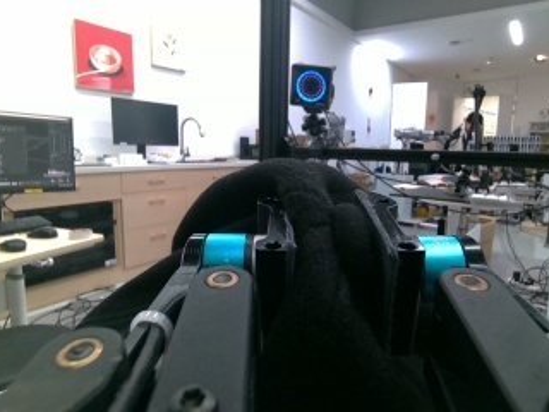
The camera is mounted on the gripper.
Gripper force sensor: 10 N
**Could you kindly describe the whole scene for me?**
In the foreground, dark gripper fingers with bright blue bands are on either side of some black fabric. Behind them on the left are monitors, a wooden counter with drawers and a faucet, and pictures on a white wall. On the right are tables with equipment and cables, and a device with a glowing blue ring is mounted near the middle.

**is the black fabric seen at (328,224) more distant from the lens than point (4,241)**
No.

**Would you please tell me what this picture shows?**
It shows a robot gripper with black fabric between its fingers, in a room with desks, monitors and other equipment.

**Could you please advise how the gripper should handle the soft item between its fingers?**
Grip the black fabric firmly but gently, and move it slowly so that it doesn't snag or slip.

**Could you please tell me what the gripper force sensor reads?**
It reads 10 N.

